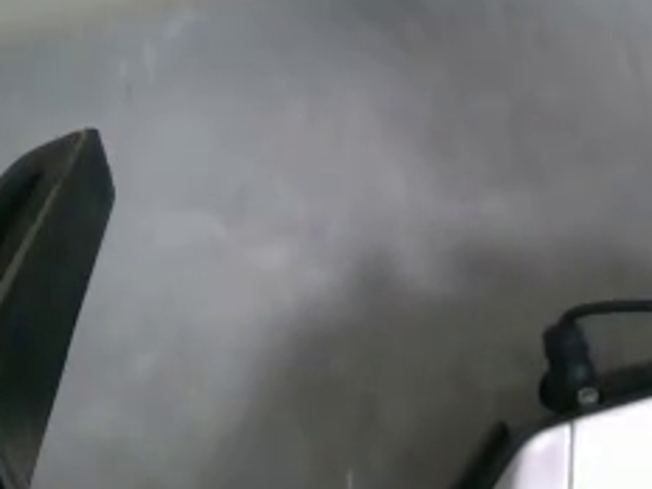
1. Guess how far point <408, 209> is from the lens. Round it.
About 29 in.
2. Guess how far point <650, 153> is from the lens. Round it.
About 29 in.
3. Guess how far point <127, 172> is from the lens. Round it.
About 29 in.
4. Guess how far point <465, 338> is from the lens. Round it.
About 28 in.
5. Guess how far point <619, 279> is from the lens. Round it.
About 29 in.
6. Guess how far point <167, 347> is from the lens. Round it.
About 28 in.
